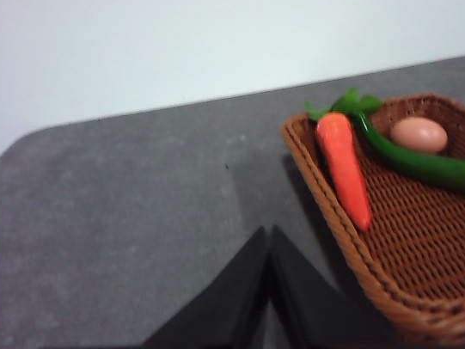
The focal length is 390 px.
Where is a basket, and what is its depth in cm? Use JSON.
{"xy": [445, 260], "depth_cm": 29.8}
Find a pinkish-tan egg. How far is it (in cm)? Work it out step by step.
Pixel: (420, 134)
Edge pixels: (393, 125), (446, 143)
Apparent span = √((446 - 393)² + (143 - 125)²) = 56 px
True span ≈ 5.8 cm
Depth = focal length × true span / apparent span = 390 × 5.8 / 56 = 40.4 cm
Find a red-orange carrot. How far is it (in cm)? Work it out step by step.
Pixel: (334, 133)
Edge pixels: (331, 175), (360, 168)
Apparent span = √((360 - 331)² + (175 - 168)²) = 30 px
True span ≈ 2.9 cm
Depth = focal length × true span / apparent span = 390 × 2.9 / 30 = 37.7 cm
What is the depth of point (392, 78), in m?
0.74
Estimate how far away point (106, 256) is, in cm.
37.1
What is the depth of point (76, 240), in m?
0.40
